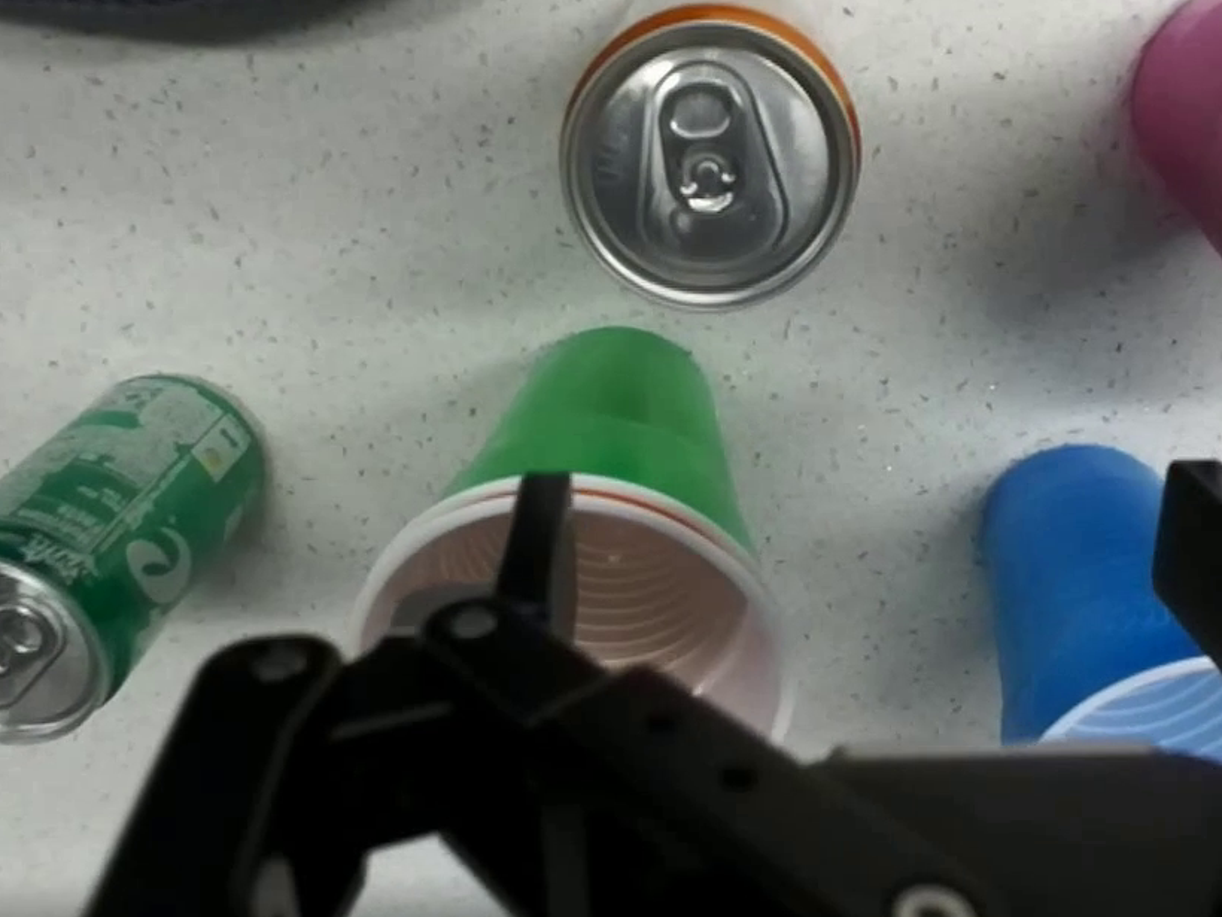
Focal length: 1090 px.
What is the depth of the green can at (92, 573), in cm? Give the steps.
True size ≈ 5.5 cm
Endpoints: (8, 473), (149, 642)
Size in the image = sqrt((149 - 8)^2 + (642 - 473)^2) = 220 px
Depth = focal length * true size / size in the image = 1090 * 5.5 / 220 = 27.2 cm
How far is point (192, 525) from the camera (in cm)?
30.5
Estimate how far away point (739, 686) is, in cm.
23.4
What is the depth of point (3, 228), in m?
0.325
